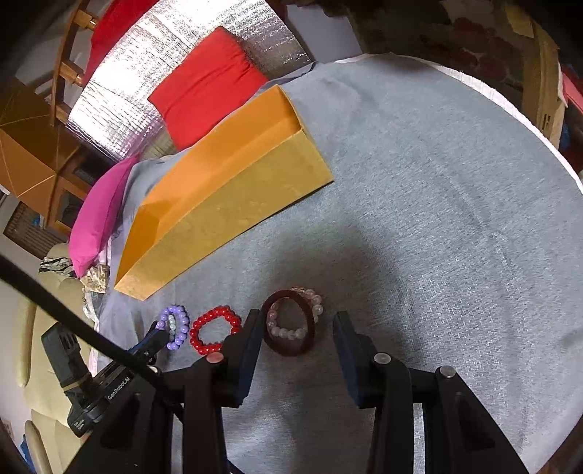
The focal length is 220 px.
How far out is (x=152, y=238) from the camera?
0.392m

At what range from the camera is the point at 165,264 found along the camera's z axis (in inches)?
9.89

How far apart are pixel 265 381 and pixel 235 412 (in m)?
0.048

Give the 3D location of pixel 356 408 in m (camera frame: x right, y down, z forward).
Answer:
(0.039, 0.099, 0.117)

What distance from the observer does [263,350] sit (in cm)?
16.9

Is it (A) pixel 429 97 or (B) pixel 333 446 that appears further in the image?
(A) pixel 429 97

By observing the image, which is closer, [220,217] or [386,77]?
[220,217]

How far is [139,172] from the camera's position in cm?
55.2

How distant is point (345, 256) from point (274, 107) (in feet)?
0.892

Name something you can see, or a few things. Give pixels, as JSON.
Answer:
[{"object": "brown bangle", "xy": [289, 345]}, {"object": "pale bead bracelet", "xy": [291, 317]}]

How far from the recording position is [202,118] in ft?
1.929

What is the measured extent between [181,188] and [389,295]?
0.401 m

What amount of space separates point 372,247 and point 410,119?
0.158 metres

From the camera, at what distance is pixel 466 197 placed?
130mm

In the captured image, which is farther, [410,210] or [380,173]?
[380,173]

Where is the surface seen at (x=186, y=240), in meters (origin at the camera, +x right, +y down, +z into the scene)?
(-0.118, -0.018, 0.223)

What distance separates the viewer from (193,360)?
0.204 metres

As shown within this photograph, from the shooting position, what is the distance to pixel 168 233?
0.683 feet
